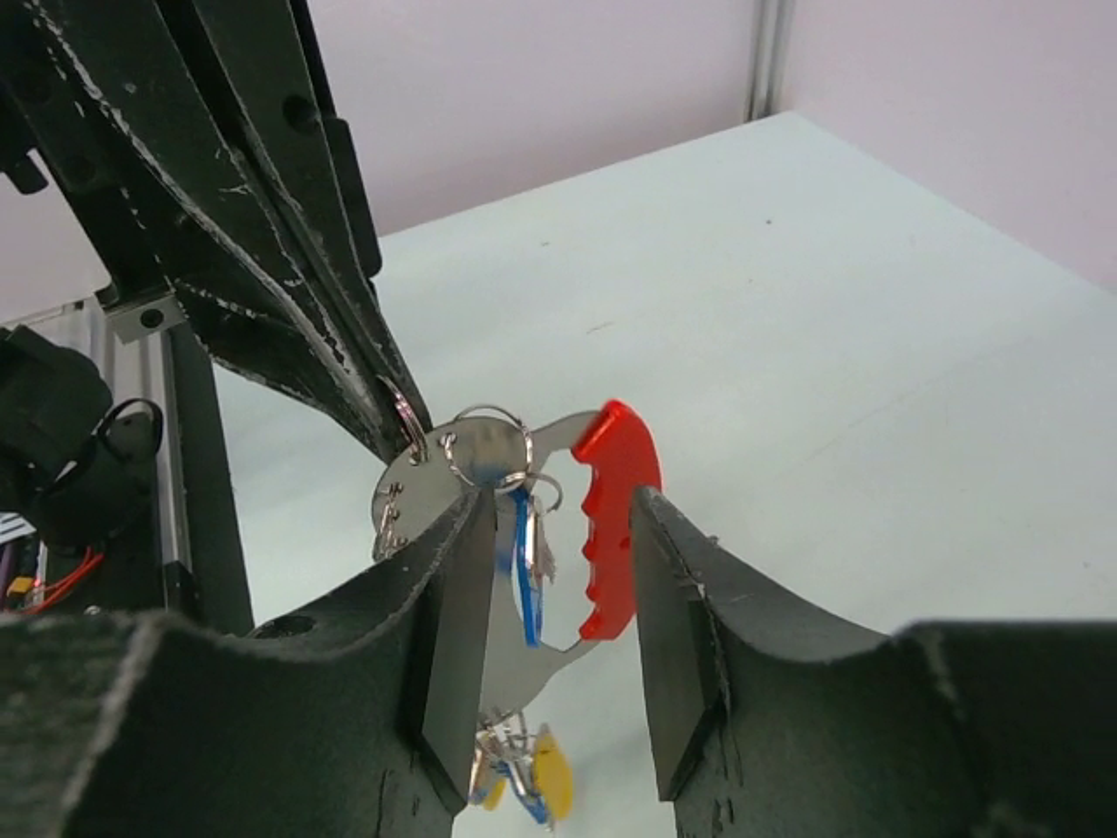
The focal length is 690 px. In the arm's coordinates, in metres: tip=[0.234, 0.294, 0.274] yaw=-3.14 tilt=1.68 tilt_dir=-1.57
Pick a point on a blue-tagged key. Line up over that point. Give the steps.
Blue-tagged key: pixel (526, 554)
Spot straight below the gripper: (605, 836)
Gap right in the image ≈ -0.012 m
Gap up in the image ≈ 0.010 m
Image right, in the arm's axes = (cos(yaw), sin(yaw)) = (cos(-3.14), sin(-3.14)) = (-1.000, -0.002)
Image up, in the arm's axes = (-sin(yaw), cos(yaw)) = (0.002, -1.000)
Move = gap right × image right + gap up × image up = -0.012 × (-1.000, -0.002) + 0.010 × (0.002, -1.000) = (0.012, -0.010) m
Target = tip + move = (0.234, 0.294) + (0.012, -0.010) = (0.246, 0.284) m
Distance to move = √(0.012² + (-0.010)²) = 0.016 m
Lined up already (within 0.02 m)? 0.016 < 0.02, so yes
